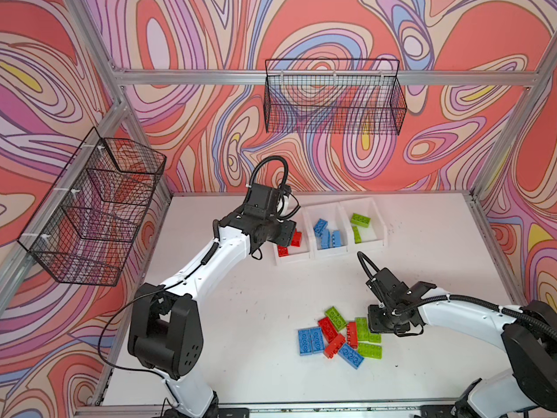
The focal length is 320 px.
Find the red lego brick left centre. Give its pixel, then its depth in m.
(297, 236), 1.094 m
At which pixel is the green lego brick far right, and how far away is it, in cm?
(357, 219), 113.0 cm
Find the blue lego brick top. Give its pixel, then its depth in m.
(320, 225), 1.106 m
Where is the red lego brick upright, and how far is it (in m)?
(351, 333), 0.865 m
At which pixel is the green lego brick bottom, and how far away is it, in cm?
(366, 351), 85.1 cm
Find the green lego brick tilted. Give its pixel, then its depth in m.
(339, 323), 0.894 m
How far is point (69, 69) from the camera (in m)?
0.773
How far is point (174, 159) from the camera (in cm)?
115.8
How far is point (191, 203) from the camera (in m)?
1.236
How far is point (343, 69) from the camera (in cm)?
94.3
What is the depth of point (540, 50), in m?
0.887
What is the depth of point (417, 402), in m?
0.799
